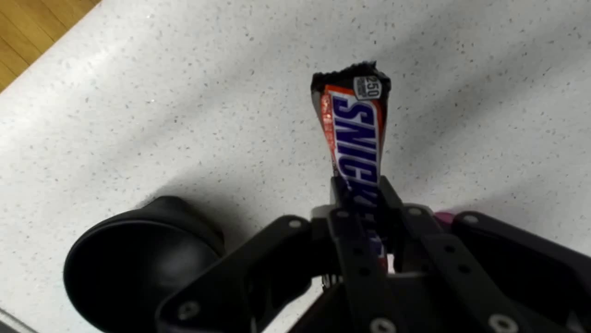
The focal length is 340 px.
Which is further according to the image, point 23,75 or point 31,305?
point 31,305

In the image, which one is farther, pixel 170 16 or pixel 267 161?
pixel 267 161

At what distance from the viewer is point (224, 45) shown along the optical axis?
24.5 centimetres

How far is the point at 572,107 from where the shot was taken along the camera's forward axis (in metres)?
0.278

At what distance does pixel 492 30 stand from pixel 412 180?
13.0 cm

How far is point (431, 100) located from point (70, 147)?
0.956 ft

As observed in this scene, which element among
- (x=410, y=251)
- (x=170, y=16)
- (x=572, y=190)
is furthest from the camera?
(x=572, y=190)

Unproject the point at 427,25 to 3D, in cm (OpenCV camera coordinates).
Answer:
(9.5, -10.0, 24.7)

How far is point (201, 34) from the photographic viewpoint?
9.50 inches

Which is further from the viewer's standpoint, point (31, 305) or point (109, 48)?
point (31, 305)

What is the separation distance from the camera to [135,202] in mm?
292

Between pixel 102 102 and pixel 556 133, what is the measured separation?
0.371 m

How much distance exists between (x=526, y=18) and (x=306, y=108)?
17.5 cm

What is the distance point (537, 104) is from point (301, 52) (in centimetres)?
19.8

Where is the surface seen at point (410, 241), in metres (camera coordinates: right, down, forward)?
(0.037, 0.026, 0.111)

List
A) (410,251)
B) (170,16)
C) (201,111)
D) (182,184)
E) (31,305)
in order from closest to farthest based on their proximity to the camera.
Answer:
(410,251) < (170,16) < (201,111) < (182,184) < (31,305)

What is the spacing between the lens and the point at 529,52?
0.848ft

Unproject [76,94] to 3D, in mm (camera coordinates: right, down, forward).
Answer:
(-166, -51, 253)

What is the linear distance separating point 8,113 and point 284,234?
0.265 meters

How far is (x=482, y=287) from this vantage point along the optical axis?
0.263 ft

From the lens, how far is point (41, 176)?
0.278m

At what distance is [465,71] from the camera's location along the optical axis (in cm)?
26.2

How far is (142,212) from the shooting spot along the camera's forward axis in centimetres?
23.8
